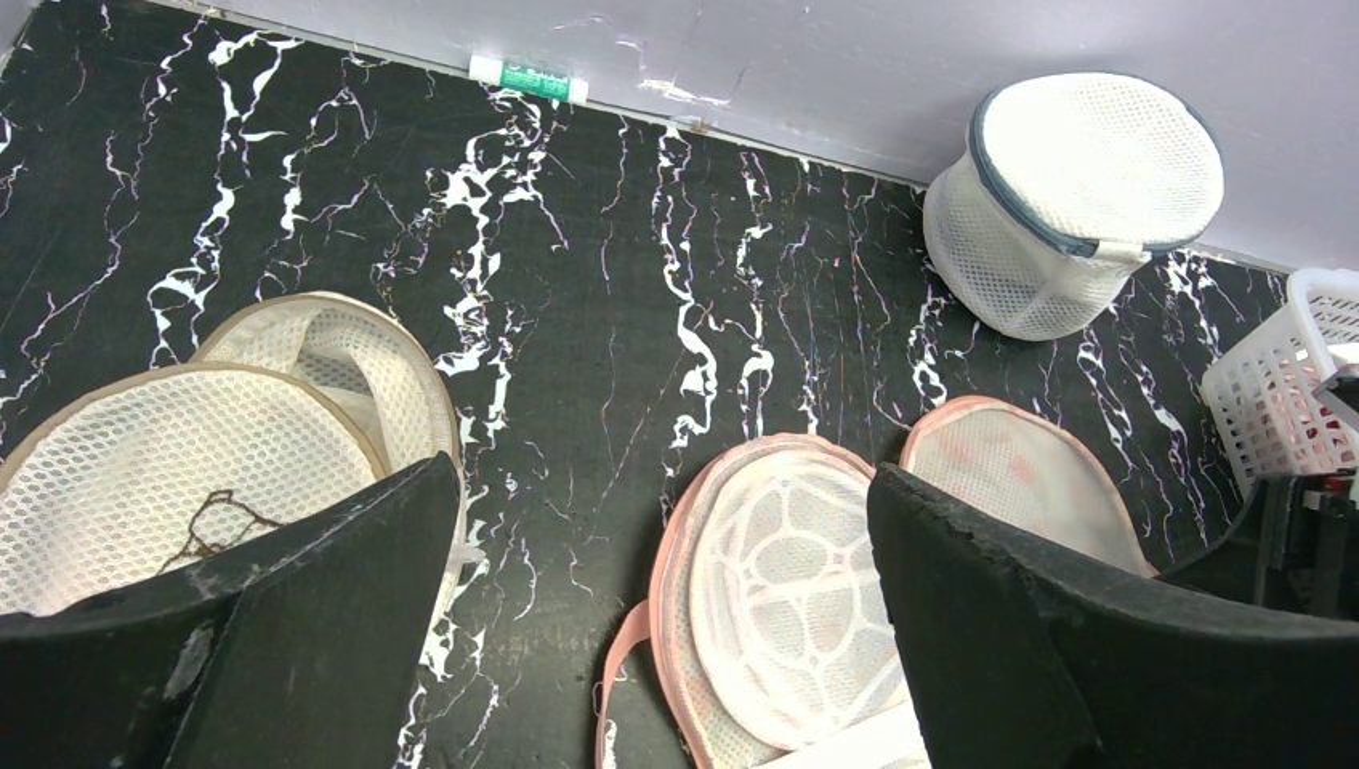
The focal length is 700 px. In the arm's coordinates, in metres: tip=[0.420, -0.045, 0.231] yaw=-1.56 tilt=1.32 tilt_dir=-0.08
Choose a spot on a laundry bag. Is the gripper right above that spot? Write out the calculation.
Laundry bag: at (1077, 191)
Where the gripper would land: (522, 608)
Error right in the image ≈ 0.298 m
Error up in the image ≈ 0.244 m
Image right, in the arm's axes = (cos(yaw), sin(yaw)) = (cos(-1.56), sin(-1.56)) = (0.011, -1.000)
Image up, in the arm's axes = (-sin(yaw), cos(yaw)) = (1.000, 0.011)
Move = error right × image right + error up × image up = 0.298 × (0.011, -1.000) + 0.244 × (1.000, 0.011) = (0.247, -0.295) m
Goal = tip + move = (0.420, -0.045) + (0.247, -0.295) = (0.667, -0.340) m
Length of the move = √(0.247² + (-0.295)²) = 0.385 m
Lined up (within 0.02 m)? 0.385 ≥ 0.02, so no
